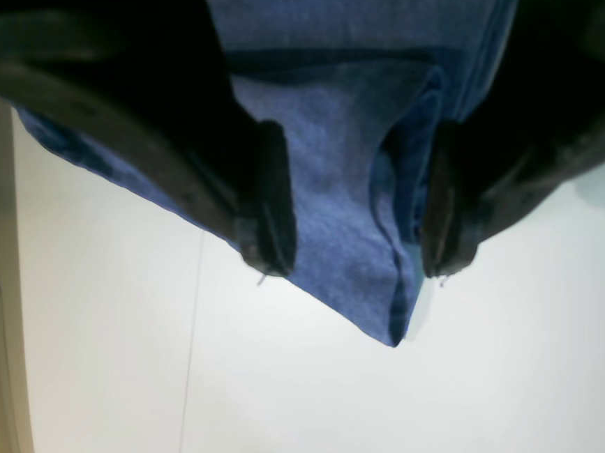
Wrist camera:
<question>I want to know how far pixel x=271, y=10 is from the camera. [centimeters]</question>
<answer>19.0</answer>
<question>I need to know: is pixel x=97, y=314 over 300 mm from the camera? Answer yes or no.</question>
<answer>yes</answer>
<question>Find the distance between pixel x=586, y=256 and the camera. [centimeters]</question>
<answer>12.9</answer>
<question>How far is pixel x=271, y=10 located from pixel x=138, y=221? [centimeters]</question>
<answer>23.8</answer>
